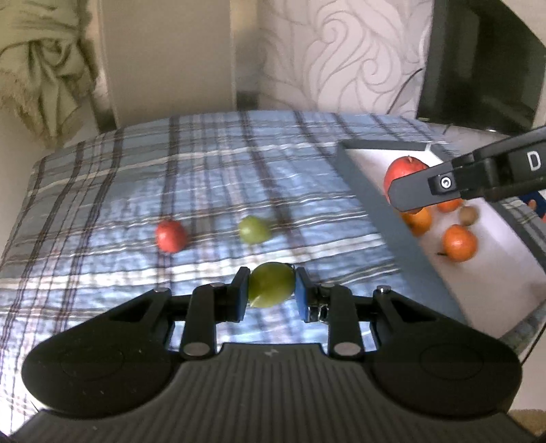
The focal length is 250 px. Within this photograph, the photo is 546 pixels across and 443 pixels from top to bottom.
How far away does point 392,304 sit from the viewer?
82mm

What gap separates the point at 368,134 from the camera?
0.45 meters

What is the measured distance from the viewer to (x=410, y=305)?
79mm

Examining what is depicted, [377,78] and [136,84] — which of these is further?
[377,78]

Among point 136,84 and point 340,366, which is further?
point 136,84

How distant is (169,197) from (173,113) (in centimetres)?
31.8

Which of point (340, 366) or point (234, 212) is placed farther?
point (234, 212)

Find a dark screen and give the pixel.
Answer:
[478,61]

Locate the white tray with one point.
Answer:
(505, 273)

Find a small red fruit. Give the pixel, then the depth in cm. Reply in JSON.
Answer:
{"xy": [171, 235], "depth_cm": 21.6}

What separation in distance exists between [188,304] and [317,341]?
0.348 ft

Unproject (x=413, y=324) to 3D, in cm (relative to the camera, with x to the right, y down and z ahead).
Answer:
(4.3, 3.4, 6.4)

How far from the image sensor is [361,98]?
0.63 meters

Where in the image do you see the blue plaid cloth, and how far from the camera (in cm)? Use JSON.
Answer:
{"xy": [212, 177], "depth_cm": 32.5}

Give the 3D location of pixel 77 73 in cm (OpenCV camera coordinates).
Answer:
(-39.6, -28.7, 34.1)

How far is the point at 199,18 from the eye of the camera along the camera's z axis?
0.39 m

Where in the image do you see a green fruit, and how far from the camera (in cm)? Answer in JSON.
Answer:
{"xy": [271, 285], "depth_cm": 14.4}

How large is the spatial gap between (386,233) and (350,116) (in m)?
0.37

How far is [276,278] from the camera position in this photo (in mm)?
145

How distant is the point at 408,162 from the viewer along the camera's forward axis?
0.13 m

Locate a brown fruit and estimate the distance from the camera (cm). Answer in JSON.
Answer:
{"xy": [468, 215], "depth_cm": 23.5}

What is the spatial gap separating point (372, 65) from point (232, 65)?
1.243ft

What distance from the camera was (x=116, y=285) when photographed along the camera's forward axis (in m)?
0.19
